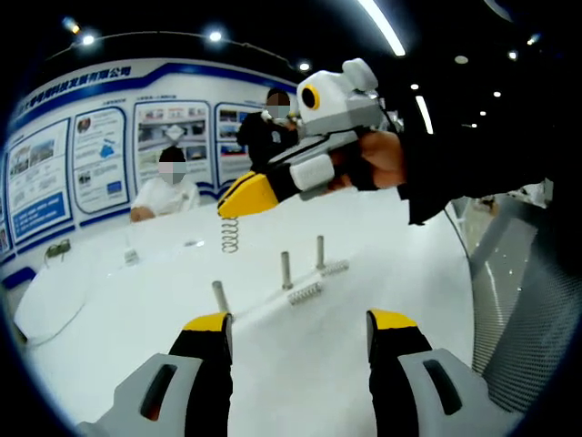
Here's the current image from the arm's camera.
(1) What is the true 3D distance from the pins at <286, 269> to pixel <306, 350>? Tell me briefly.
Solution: Approximately 11.9 cm.
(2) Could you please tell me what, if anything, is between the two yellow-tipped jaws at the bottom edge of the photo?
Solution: Nothing; they're open and empty.
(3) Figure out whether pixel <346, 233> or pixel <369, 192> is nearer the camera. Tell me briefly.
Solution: It looks like pixel <346, 233> is nearer.
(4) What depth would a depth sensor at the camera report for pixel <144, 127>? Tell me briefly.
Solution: That's 136.4 cm.
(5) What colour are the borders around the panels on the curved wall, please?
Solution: Blue
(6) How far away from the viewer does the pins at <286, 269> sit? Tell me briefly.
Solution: That's 26.5 cm.
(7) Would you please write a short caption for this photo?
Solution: A hand-held gripper with yellow tips holds a coil spring above a white table with upright pins.
